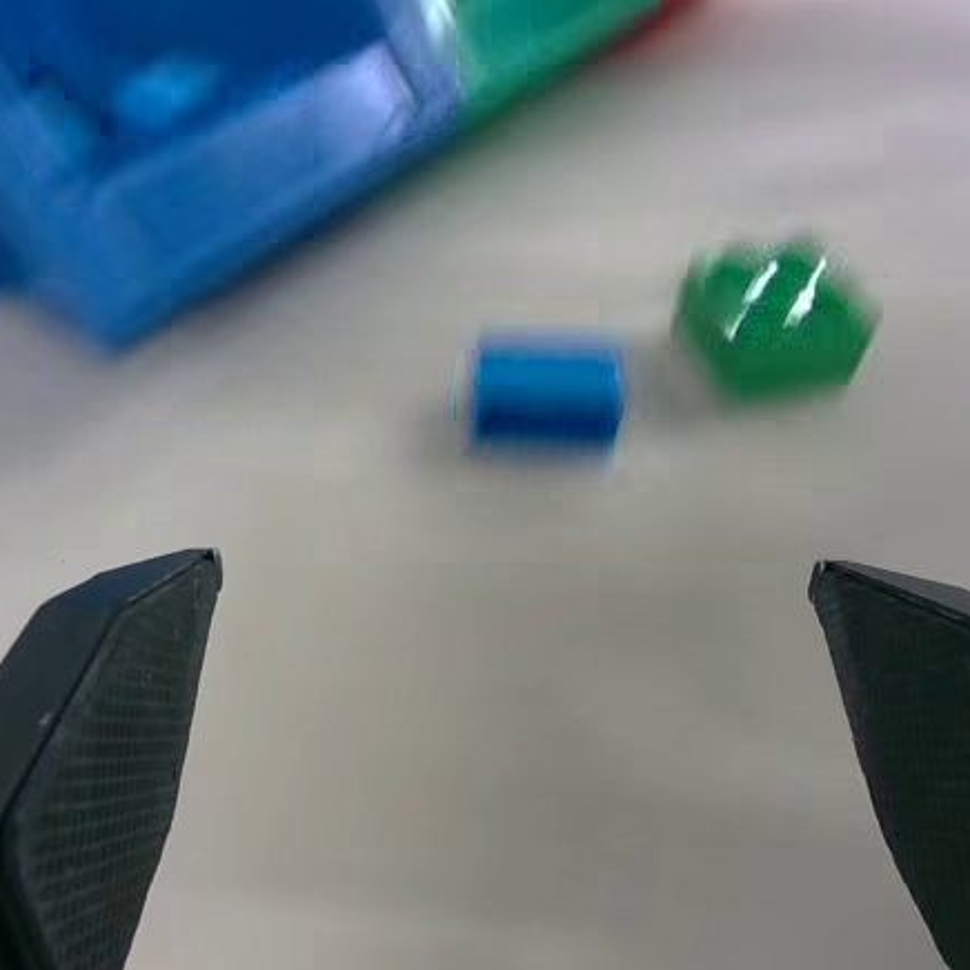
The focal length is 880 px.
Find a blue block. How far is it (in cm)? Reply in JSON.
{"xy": [548, 388], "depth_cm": 17.6}
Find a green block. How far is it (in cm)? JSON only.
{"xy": [779, 325], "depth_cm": 19.0}
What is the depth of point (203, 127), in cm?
19.2
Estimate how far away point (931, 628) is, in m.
0.08
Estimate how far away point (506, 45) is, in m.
0.24
